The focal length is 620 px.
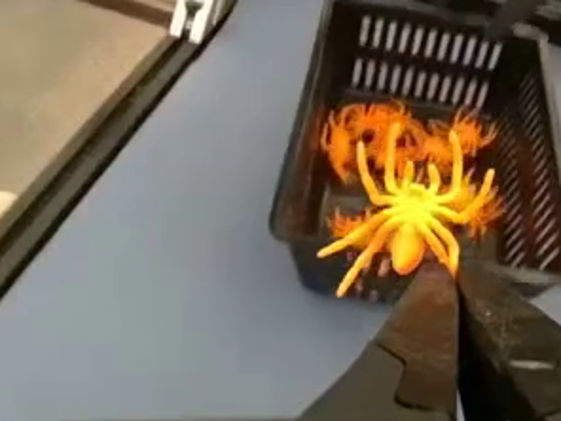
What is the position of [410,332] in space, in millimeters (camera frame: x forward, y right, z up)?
(76, 16, -15)

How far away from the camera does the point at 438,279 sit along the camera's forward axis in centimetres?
9.4

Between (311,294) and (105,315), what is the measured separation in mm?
78

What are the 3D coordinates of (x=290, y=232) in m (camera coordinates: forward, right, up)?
(0.210, 0.004, -0.007)

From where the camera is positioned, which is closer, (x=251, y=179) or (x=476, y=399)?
(x=476, y=399)

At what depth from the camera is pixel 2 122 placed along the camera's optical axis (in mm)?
1344

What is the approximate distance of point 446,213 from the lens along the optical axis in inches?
10.52

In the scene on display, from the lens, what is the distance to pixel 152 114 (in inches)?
12.37

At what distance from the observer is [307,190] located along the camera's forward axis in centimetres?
25.4

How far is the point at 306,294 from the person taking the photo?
10.09 inches

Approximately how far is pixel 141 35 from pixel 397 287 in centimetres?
143.4

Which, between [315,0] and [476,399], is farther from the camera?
[315,0]

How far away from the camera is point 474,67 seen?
1.001 ft

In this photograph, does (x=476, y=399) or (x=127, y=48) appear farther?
(x=127, y=48)

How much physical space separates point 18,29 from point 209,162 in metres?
1.410

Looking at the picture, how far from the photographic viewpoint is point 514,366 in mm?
66

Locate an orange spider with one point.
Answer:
(408,224)
